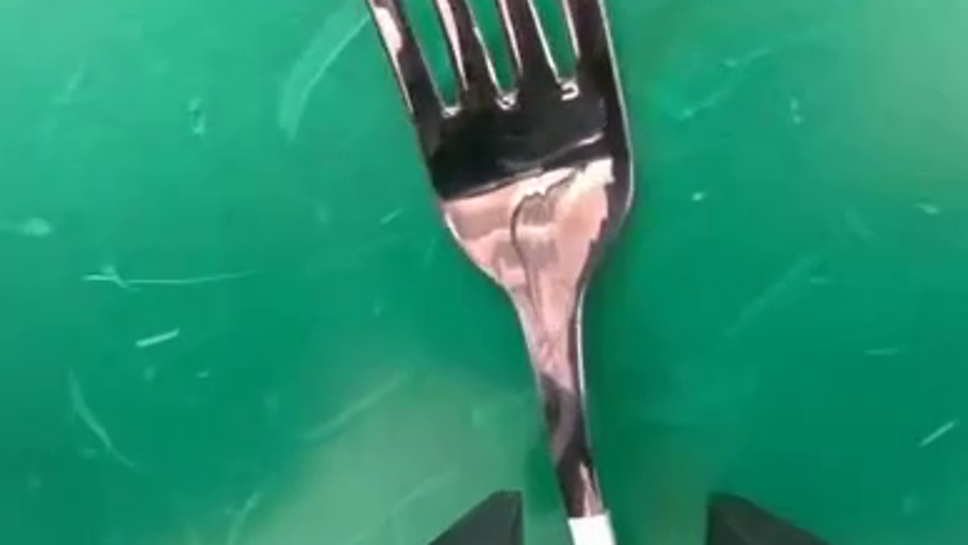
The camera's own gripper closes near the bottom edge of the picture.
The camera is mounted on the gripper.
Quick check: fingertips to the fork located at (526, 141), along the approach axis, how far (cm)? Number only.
0.6
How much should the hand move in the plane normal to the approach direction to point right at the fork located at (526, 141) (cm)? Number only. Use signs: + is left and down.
(+1.3, -5.0)
